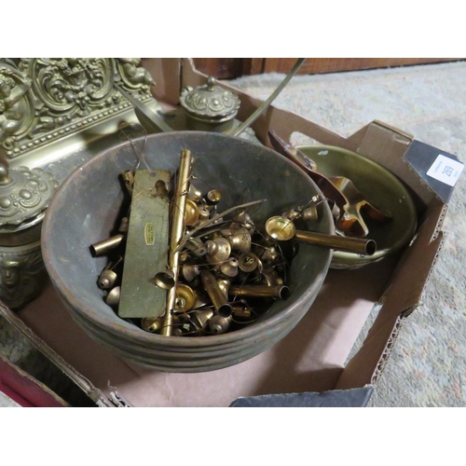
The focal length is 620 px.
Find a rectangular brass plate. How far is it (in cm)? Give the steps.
Pixel: (144, 248)
Endpoints: (139, 317), (152, 170)
Span in the image = √((152 − 139)² + (317 − 170)²) = 148 px
Physical span ≈ 13.4 cm
Depth = focal length × physical span ÷ span in the image = 620 × 13.4 ÷ 148 = 56.1 cm
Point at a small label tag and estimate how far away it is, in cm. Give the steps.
Pixel: (445, 170)
Endpoints: (430, 168), (460, 172)
Span in the image = √((460 − 430)² + (172 − 168)²) = 30 px
Physical span ≈ 3.3 cm
Depth = focal length × physical span ÷ span in the image = 620 × 3.3 ÷ 30 = 68.2 cm
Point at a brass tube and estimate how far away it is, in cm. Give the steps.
Pixel: (176, 234)
Endpoints: (167, 335), (185, 150)
Span in the image = √((185 − 167)² + (335 − 150)²) = 186 px
Physical span ≈ 17.3 cm
Depth = focal length × physical span ÷ span in the image = 620 × 17.3 ÷ 186 = 57.7 cm
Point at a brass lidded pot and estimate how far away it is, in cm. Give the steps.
Pixel: (210, 107)
Endpoints: (180, 98), (235, 115)
Span in the image = √((235 − 180)² + (115 − 98)²) = 58 px
Physical span ≈ 7.1 cm
Depth = focal length × physical span ÷ span in the image = 620 × 7.1 ÷ 58 = 75.9 cm
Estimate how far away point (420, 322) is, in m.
0.74
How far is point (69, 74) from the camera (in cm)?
70.5
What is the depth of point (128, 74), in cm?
77.6
